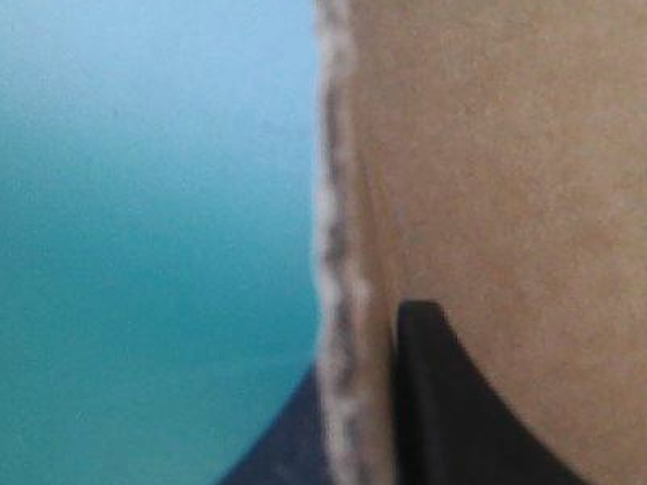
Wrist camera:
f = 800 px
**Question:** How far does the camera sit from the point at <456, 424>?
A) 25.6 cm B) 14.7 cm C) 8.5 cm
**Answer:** C

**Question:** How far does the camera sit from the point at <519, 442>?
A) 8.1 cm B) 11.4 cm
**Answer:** A

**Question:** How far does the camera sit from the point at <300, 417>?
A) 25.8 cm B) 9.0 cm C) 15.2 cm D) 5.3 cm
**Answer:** B

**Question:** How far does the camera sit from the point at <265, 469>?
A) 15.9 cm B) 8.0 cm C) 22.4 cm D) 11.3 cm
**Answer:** B

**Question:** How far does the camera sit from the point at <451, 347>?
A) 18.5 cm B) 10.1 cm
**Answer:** B

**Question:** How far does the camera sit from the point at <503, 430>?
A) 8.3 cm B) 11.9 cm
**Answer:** A

